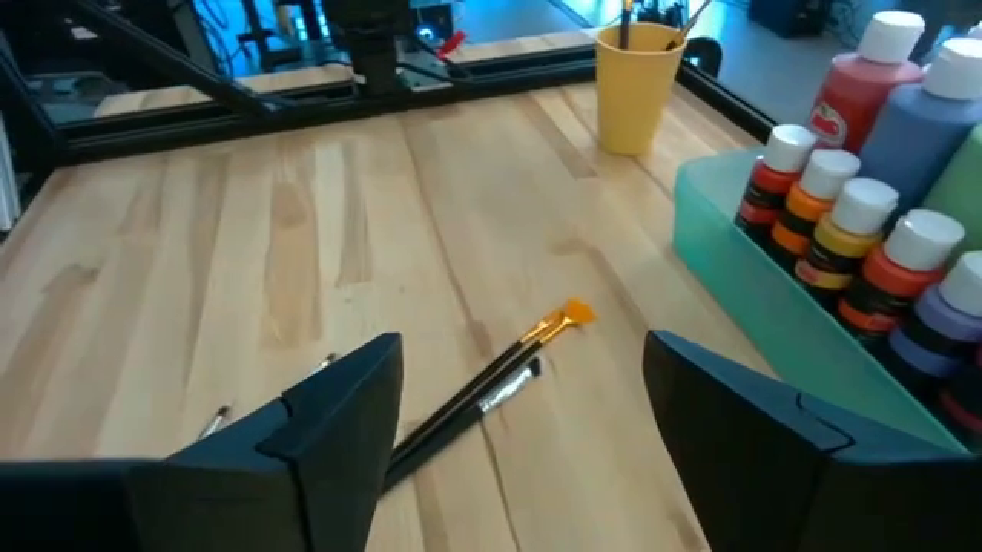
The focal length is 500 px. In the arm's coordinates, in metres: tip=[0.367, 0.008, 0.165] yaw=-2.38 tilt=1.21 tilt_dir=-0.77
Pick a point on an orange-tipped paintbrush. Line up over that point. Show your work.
Orange-tipped paintbrush: pixel (491, 384)
Going straight down, the gripper lands: below the picture
Offset right in the picture ~ -0.024 m
Offset up in the picture ~ 0.117 m
Picture right, in the arm's axes = (cos(yaw), sin(yaw)) = (cos(-2.38), sin(-2.38)) = (-0.724, -0.690)
Picture up, in the arm's axes = (-sin(yaw), cos(yaw)) = (0.690, -0.724)
Move = offset right * picture right + offset up * picture up = -0.024 * (-0.724, -0.690) + 0.117 * (0.690, -0.724) = (0.098, -0.068) m
Goal = tip + move = (0.367, 0.008) + (0.098, -0.068) = (0.465, -0.060) m
Distance to move = sqrt(0.098**2 + (-0.068)**2) = 0.119 m
Lined up before moving (within 0.02 m)? 0.119 >= 0.02, so no
